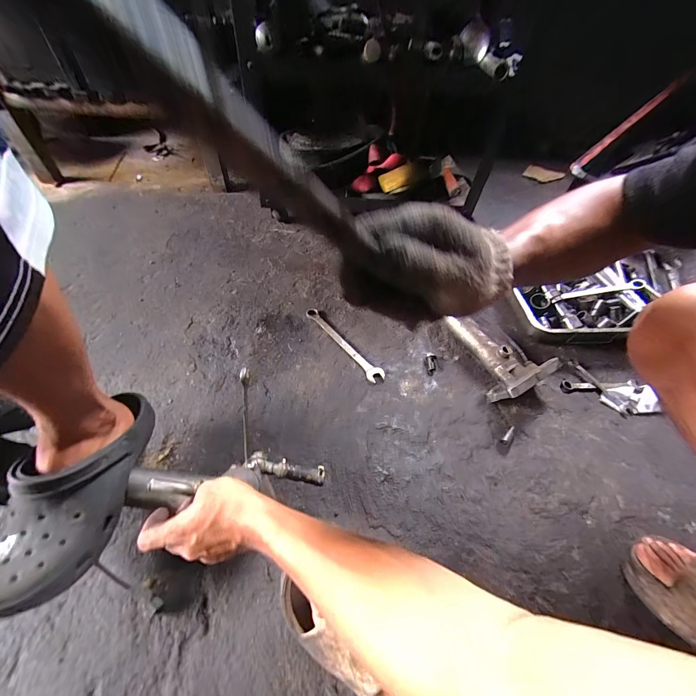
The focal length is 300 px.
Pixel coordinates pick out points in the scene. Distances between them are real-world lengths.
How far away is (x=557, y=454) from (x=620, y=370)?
29.4 centimetres

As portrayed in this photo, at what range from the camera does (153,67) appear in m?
0.75

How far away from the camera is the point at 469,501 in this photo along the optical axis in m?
0.51

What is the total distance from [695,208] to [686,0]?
1433mm

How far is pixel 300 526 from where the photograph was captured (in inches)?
10.88

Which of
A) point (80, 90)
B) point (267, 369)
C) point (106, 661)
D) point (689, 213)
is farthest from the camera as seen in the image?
point (80, 90)

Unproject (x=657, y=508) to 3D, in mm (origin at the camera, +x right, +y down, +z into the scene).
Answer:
(528, 274, 517)

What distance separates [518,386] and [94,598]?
717mm

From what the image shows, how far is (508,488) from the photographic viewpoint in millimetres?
526

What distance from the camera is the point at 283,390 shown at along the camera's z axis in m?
0.61

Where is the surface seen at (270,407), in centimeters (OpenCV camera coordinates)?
(-15.0, 11.4, 58.6)

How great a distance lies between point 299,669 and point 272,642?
45mm

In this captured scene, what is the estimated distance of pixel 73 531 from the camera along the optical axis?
35.7 centimetres

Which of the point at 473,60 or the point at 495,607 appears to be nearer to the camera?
the point at 495,607

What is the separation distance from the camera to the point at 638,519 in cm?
50.8

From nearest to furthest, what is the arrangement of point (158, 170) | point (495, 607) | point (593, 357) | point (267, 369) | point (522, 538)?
1. point (495, 607)
2. point (522, 538)
3. point (267, 369)
4. point (593, 357)
5. point (158, 170)

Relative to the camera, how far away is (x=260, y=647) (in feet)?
1.28

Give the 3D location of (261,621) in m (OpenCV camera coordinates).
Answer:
(-0.115, 0.365, 0.405)

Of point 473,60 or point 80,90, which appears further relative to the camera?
point 80,90

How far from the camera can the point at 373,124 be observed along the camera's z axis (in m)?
1.07

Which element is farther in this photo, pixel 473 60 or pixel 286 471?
pixel 473 60

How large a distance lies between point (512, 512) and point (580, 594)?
12.5 centimetres

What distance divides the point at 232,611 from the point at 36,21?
3.941 feet
